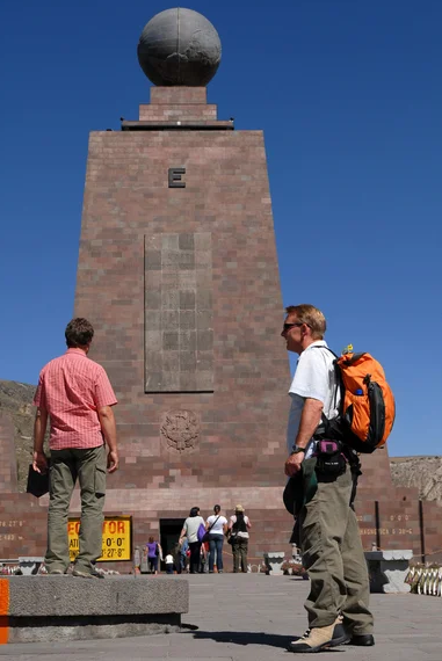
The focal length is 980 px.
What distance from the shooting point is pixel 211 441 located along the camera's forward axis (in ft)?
78.1

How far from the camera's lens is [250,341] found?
24.5 meters

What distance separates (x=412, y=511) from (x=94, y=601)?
58.0 feet

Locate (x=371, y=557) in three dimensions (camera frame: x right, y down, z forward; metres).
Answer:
(1.86, 2.79, 12.02)

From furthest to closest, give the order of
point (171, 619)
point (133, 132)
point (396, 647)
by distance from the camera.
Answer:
1. point (133, 132)
2. point (171, 619)
3. point (396, 647)

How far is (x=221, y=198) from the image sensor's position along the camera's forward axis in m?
25.3

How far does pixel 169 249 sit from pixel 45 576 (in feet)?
62.4

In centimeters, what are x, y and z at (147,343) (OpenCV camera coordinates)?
(-181, 33, 2415)

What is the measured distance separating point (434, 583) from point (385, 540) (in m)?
11.3

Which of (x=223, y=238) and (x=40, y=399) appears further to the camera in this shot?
(x=223, y=238)

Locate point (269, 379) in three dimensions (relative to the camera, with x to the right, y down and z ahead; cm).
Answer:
(121, 122, 2421)

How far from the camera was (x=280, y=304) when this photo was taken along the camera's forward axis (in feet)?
81.6

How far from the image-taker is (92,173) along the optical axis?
25392mm

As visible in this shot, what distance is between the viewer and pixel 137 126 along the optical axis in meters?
26.1

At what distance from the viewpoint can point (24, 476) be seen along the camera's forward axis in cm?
4522

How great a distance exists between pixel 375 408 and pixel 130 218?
65.8 ft

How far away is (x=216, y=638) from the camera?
5.81 metres

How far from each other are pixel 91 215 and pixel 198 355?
15.2 feet

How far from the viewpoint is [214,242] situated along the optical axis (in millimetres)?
24904

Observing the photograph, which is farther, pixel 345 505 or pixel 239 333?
pixel 239 333

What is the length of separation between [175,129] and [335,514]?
2163 cm

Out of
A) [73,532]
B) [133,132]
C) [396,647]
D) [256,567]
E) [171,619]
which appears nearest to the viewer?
[396,647]
